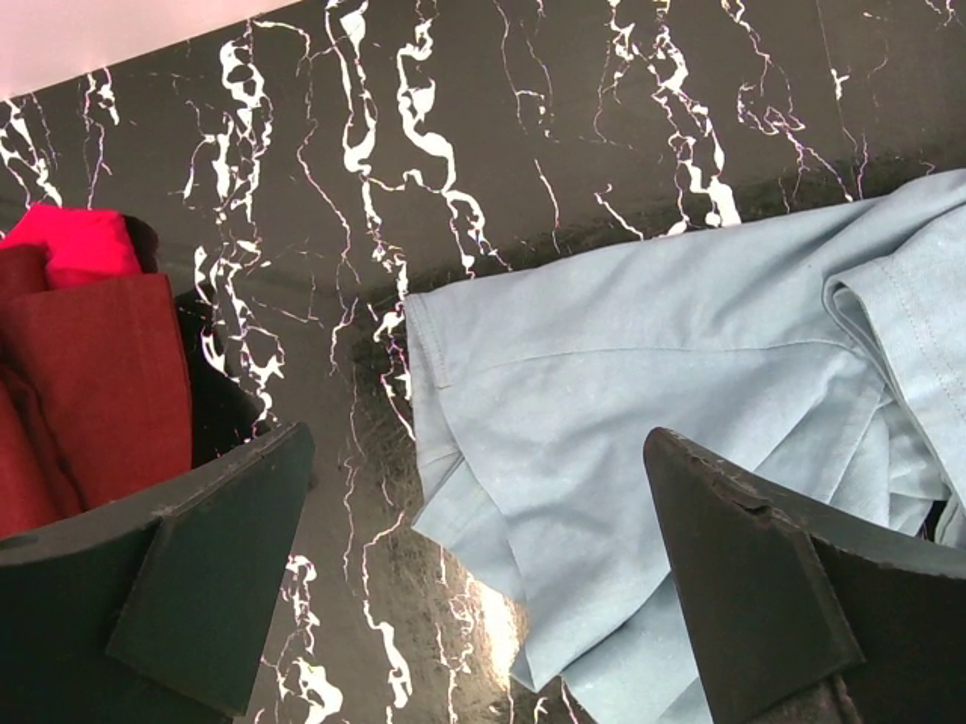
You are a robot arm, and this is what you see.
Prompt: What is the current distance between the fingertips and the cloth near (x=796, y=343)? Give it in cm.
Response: 21.7

